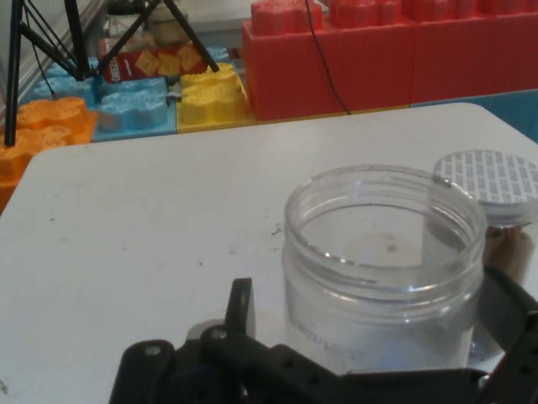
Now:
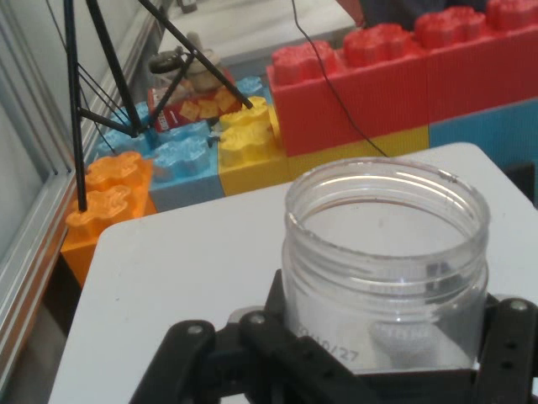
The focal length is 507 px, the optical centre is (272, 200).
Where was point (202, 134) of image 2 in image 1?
[159, 88]
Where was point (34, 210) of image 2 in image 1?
out of view
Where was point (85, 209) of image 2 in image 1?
[12, 145]
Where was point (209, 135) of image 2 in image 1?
[167, 94]
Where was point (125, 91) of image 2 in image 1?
[76, 24]
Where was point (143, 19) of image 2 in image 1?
out of view
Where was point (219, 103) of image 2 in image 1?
[182, 61]
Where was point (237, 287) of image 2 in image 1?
[213, 215]
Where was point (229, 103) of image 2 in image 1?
[194, 61]
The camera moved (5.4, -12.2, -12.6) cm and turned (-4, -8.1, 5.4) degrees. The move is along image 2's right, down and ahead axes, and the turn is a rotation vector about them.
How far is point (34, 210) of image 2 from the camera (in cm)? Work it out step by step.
Match in image 1: out of view, so can't triangulate
Depth ≈ 94.8 cm
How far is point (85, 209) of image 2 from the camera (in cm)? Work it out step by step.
Match in image 1: (12, 145)
Lens distortion: small
Corrected for the turn = (12, 145) rotated by (4, 8.1, -5.4) degrees = (90, 134)
Parallax in y = 134 − 209 = -75 px
Pixels from centre = 134 − 200 = -66 px
Depth = (focal length × move down − pixels from centre × move ahead) ÷ parallax = (507 × (-12.2) − (-66) × (-12.6)) ÷ (-75) = (-6185.4 − 831.6) ÷ (-75) = -7017 ÷ (-75) = 93.6 cm
